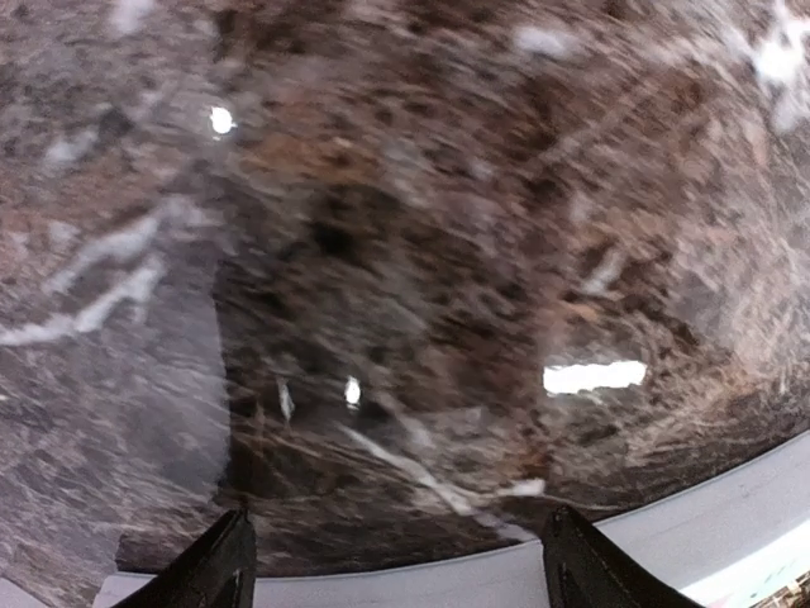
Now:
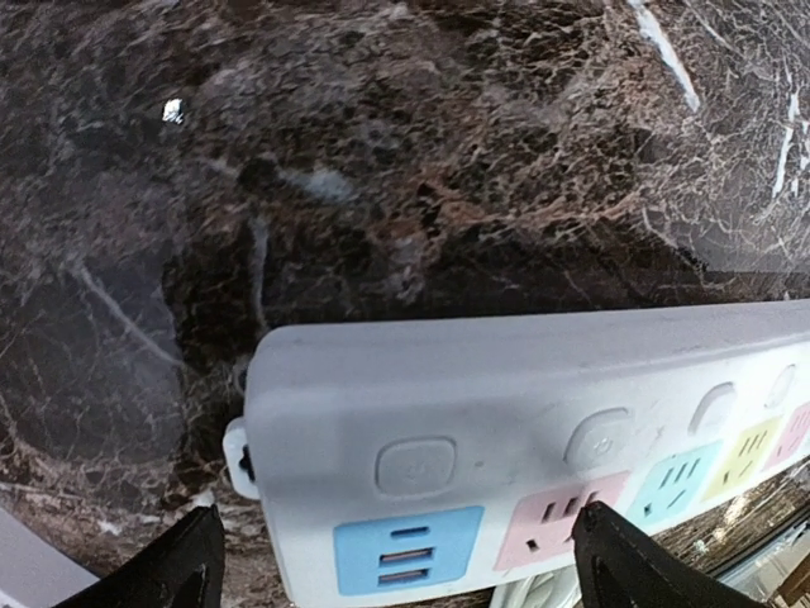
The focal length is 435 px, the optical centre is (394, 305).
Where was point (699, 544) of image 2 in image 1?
out of view
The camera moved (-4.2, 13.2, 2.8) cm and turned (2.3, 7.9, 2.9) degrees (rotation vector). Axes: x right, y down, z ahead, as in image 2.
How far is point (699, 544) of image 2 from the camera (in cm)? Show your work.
Match in image 1: out of view, so can't triangulate
Depth ~ 21.5 cm
